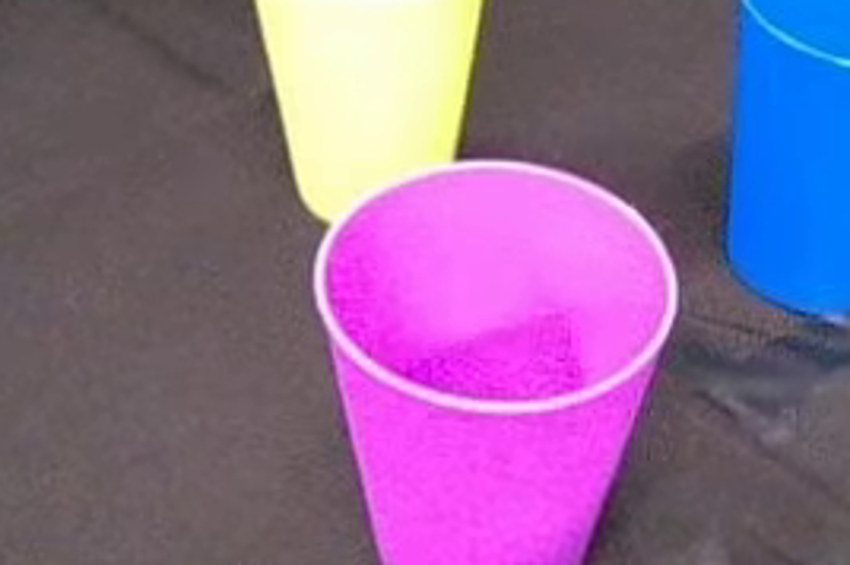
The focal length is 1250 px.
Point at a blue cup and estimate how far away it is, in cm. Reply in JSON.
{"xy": [842, 160], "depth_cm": 29.1}
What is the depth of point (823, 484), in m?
0.289
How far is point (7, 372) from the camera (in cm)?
30.9
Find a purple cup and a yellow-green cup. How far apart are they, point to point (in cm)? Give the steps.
Purple cup: pixel (496, 299), depth ~ 26.1 cm
Yellow-green cup: pixel (382, 65), depth ~ 30.5 cm
Gap across the image ~ 6.0 cm
Depth gap = 30.5 - 26.1 = 4.4 cm
Distance = sqrt(gap across the image**2 + depth gap**2) = sqrt(6.0**2 + 4.4**2) = 7.4 cm
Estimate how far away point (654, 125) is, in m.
0.393
